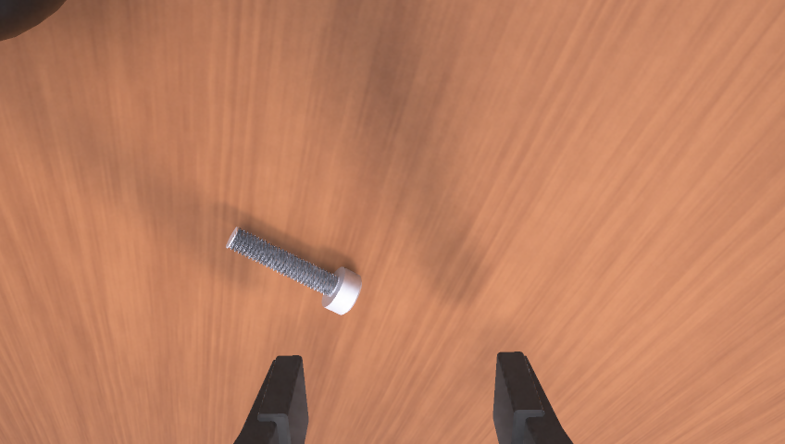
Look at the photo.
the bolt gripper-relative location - Left by 1.7 centimeters; up by 2.3 centimeters; forward by 1.1 centimeters
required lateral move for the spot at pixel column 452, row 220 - Right
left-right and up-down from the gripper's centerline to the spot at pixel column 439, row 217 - Right by 0.9 centimeters; up by 4.2 centimeters
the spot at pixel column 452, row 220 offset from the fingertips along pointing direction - 0.9 centimeters
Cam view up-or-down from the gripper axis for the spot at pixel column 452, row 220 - Up
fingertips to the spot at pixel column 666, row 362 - 8.4 centimeters
